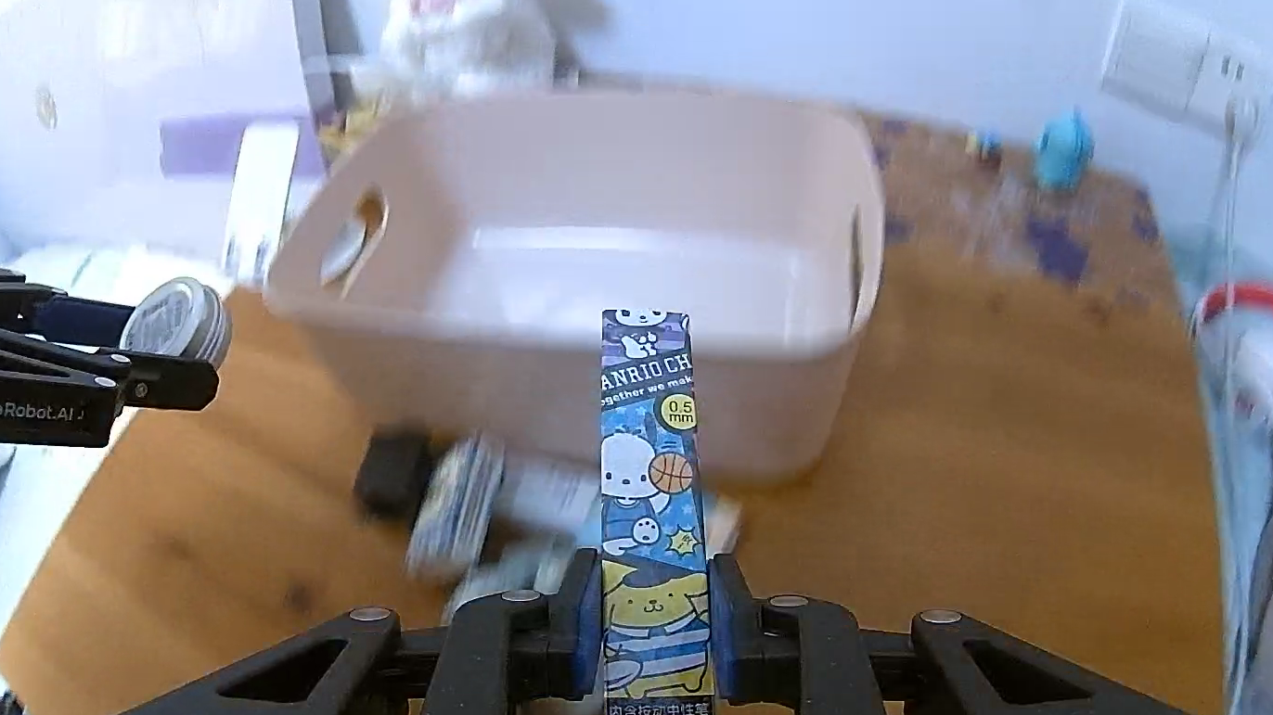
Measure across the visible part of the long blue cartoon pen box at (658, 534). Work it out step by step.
Actual span ≈ 2.2 cm
Endpoints: (600, 536), (705, 533)
Apparent span = sqrt((705 - 600)^2 + (536 - 533)^2) = 105 px
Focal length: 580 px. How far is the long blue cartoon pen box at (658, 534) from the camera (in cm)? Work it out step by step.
Depth = focal length * actual span / apparent span = 580 * 2.2 / 105 = 12.2 cm
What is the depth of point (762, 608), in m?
0.093
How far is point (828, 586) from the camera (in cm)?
24.5
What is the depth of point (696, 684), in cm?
10.3
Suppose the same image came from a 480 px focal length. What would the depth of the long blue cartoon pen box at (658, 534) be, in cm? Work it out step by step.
Depth = focal length * actual span / apparent span = 480 * 2.2 / 105 = 10.1 cm
